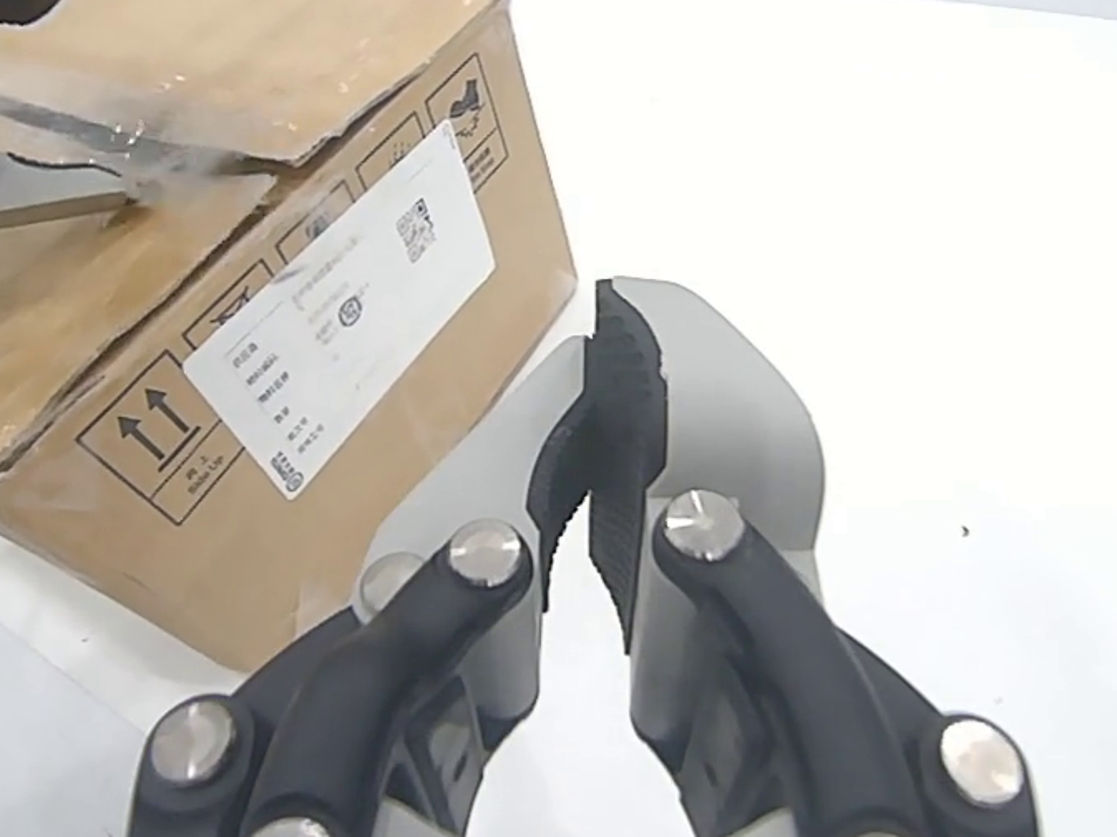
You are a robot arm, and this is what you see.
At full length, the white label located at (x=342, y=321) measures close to 12.6 cm.
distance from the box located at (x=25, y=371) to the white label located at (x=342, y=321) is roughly 9.4 cm
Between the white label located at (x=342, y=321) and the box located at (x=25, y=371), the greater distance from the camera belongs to the white label.
